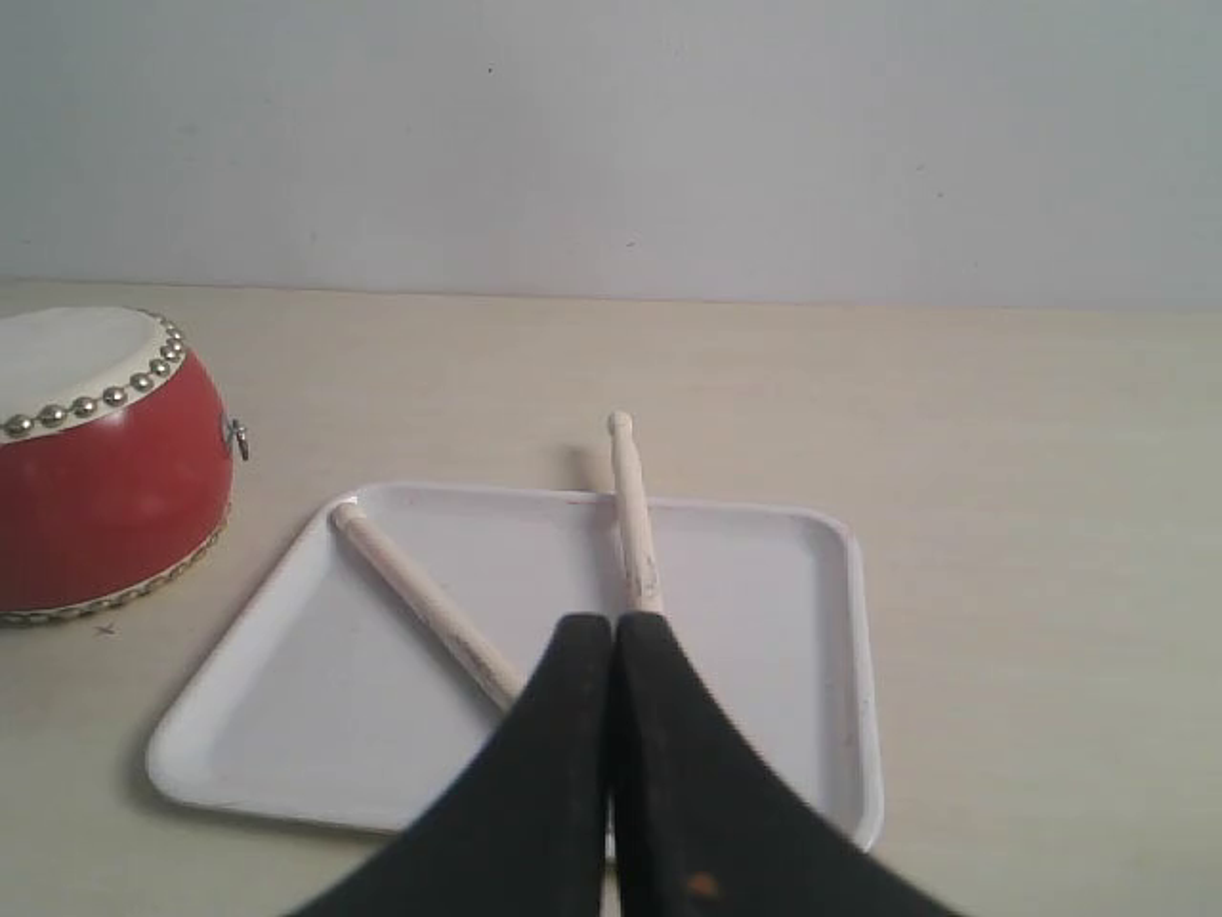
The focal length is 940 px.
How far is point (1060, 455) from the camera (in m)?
0.49
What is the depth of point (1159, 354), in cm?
57.2
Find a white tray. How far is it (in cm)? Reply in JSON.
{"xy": [329, 715], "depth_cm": 36.5}
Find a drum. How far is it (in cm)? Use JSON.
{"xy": [121, 440], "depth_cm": 36.7}
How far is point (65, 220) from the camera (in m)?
0.71
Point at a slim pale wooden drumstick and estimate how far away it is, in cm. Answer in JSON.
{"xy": [401, 572], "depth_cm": 42.9}
